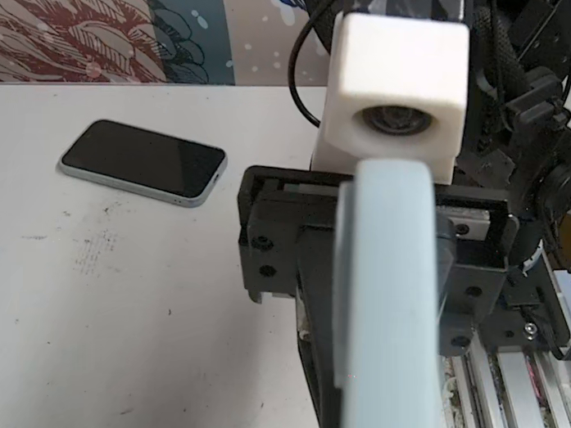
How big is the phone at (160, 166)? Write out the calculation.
Actual span ≈ 15.0 cm
Edges: (73, 144), (214, 180)
Span in the image = sqrt((214 - 73)^2 + (180 - 144)^2) = 146 px
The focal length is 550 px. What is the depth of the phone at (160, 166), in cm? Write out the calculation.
Depth = focal length * actual span / span in the image = 550 * 15.0 / 146 = 56.5 cm
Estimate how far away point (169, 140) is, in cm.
56.1
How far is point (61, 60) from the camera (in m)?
0.68
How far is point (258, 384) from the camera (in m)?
0.41
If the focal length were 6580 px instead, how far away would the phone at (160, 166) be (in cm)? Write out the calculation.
Depth = focal length * actual span / span in the image = 6580 * 15.0 / 146 = 676.0 cm
